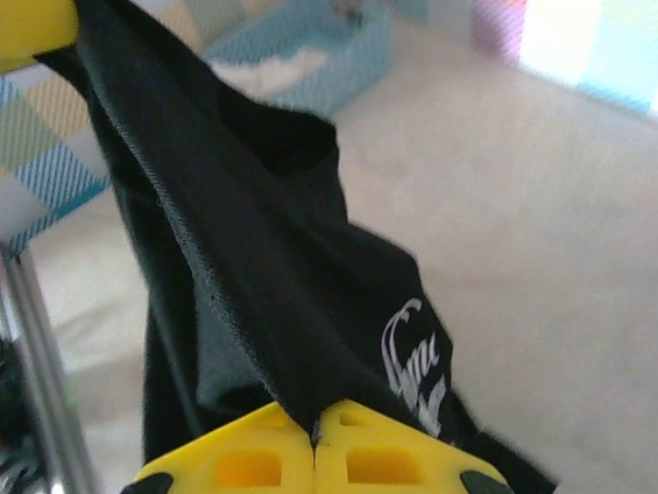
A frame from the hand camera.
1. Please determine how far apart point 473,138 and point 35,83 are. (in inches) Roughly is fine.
roughly 23 in
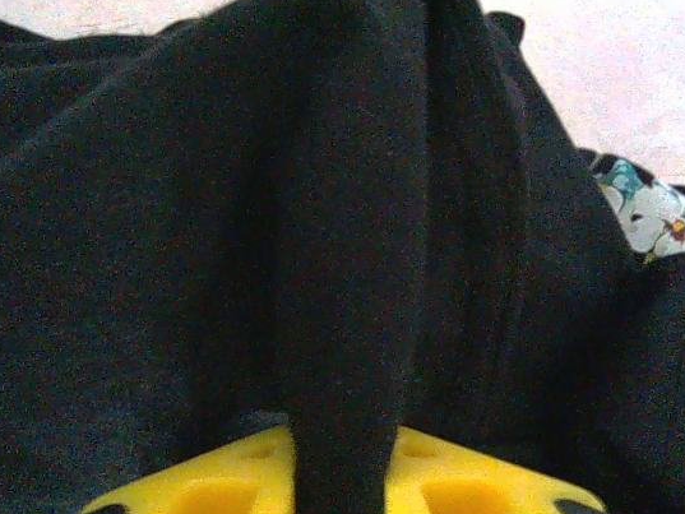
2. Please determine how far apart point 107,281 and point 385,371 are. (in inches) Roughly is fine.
roughly 2 in
